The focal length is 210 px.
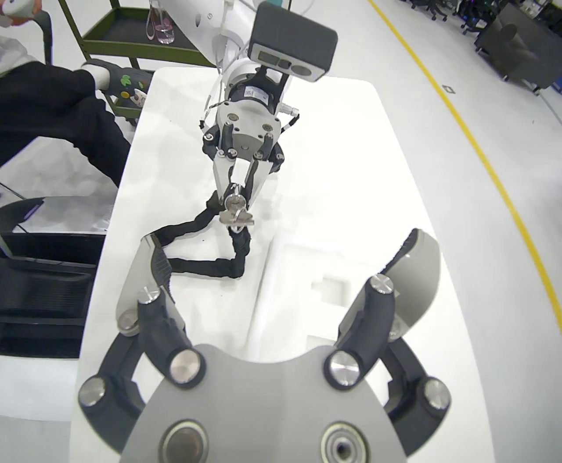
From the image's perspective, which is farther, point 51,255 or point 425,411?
point 51,255

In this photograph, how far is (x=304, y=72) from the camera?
178mm

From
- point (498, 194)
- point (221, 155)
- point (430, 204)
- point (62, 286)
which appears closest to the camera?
point (221, 155)

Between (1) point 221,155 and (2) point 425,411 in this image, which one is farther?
(1) point 221,155

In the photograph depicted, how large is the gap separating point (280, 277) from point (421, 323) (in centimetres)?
25.5

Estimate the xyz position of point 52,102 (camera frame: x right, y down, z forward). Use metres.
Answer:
(-0.493, -0.261, 0.422)

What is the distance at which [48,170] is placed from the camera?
1.06 meters

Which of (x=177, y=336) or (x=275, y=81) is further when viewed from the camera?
(x=275, y=81)

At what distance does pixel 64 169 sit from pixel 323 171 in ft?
4.63

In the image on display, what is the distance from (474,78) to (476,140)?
0.96m

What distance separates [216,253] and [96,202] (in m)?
0.51

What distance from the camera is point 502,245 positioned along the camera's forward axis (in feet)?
3.80

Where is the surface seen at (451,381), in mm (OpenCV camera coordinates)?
(279, 256, 300)

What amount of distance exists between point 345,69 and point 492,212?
147.7cm

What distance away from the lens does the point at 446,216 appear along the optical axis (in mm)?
1177

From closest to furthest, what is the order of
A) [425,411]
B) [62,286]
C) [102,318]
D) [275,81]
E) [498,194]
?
[425,411]
[275,81]
[102,318]
[62,286]
[498,194]

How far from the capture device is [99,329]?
0.28 metres

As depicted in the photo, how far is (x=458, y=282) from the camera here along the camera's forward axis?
1026 mm

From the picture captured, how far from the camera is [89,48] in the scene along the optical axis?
781 millimetres

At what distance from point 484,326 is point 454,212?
0.63 meters

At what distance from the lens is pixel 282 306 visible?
11.35 inches

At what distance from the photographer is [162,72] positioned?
1.697 ft

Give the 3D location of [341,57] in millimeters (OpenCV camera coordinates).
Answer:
(552, -1369, 1696)
